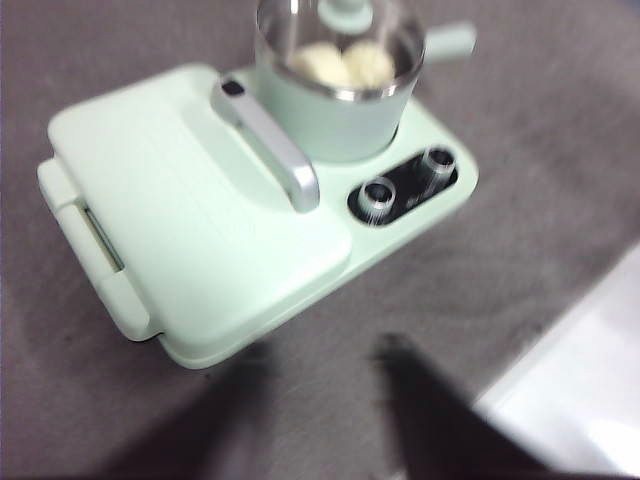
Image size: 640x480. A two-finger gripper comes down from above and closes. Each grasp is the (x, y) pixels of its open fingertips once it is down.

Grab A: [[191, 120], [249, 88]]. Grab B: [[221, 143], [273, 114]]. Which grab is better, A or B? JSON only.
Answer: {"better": "B", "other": "off_balance"}

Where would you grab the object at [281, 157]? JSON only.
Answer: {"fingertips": [[235, 166], [295, 132]]}

